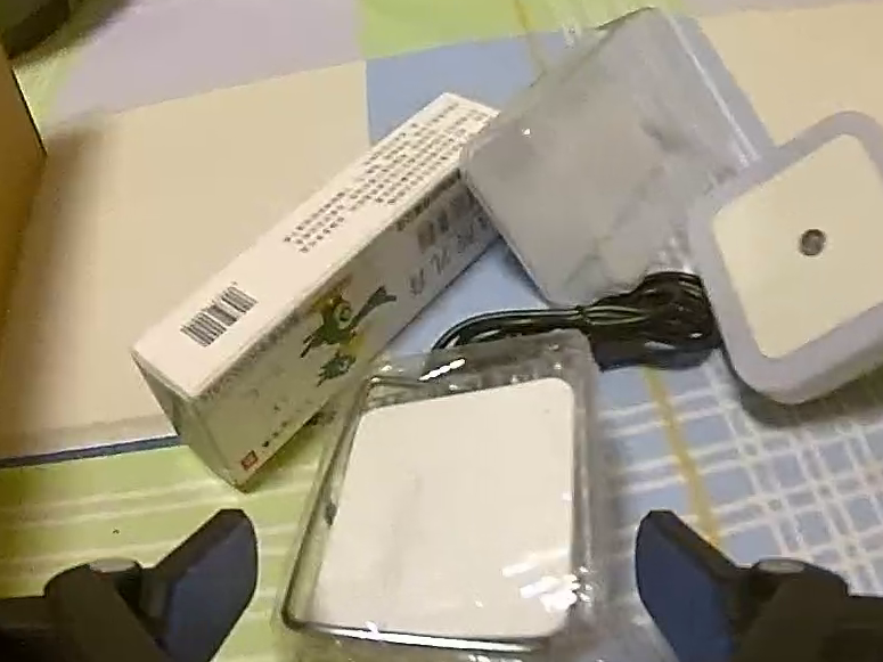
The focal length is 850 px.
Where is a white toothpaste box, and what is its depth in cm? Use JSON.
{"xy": [268, 343], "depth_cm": 20.0}
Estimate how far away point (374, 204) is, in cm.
22.3
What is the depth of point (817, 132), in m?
0.21
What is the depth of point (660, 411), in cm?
22.0
